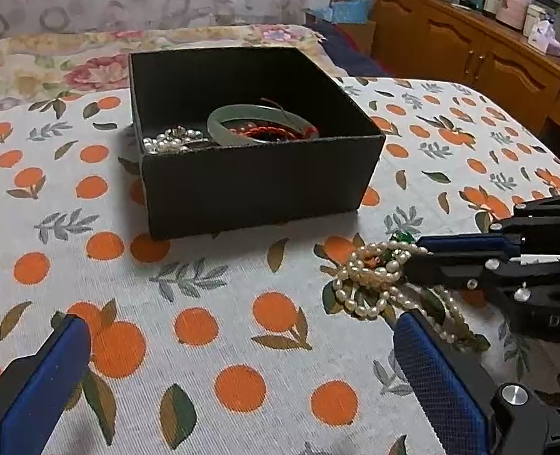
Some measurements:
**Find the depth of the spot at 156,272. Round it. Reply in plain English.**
Around 18 centimetres.

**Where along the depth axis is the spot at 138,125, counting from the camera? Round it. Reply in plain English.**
Estimated at 17 centimetres.

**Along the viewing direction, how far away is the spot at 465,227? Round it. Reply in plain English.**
Maybe 25 centimetres.

